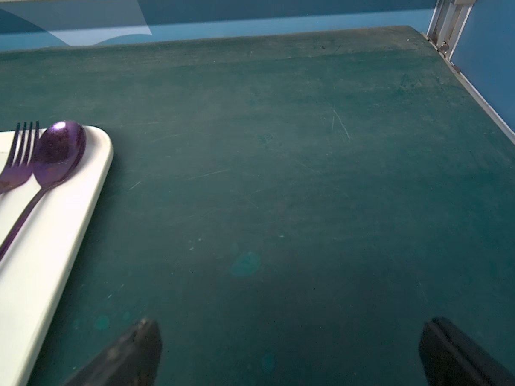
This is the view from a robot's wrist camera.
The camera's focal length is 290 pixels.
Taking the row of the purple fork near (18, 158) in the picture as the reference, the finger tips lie below it.
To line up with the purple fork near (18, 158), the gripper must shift left.
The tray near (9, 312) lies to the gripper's left.
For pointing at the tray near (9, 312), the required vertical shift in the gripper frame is down.
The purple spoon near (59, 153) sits 25.7 cm from the gripper's fingertips.
